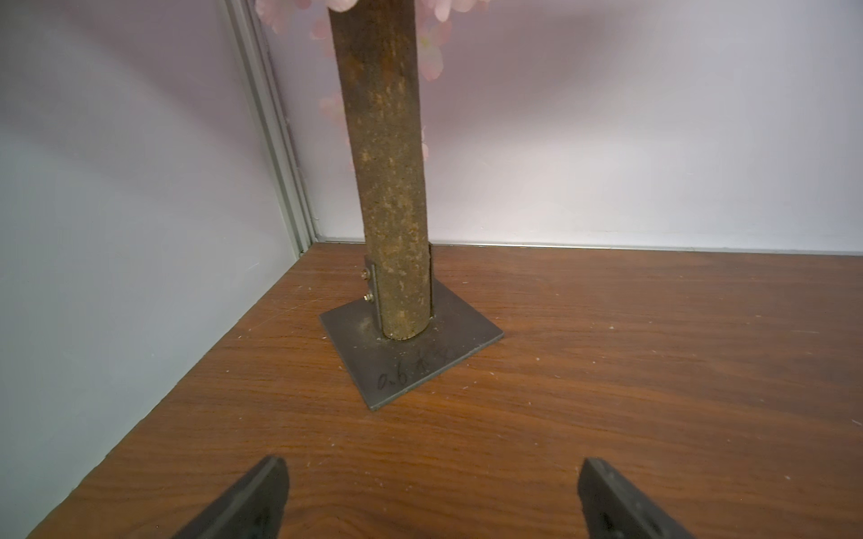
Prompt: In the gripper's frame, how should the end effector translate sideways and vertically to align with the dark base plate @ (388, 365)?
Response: 3.7 cm to the left / 8.8 cm down

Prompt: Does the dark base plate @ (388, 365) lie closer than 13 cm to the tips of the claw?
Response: nope

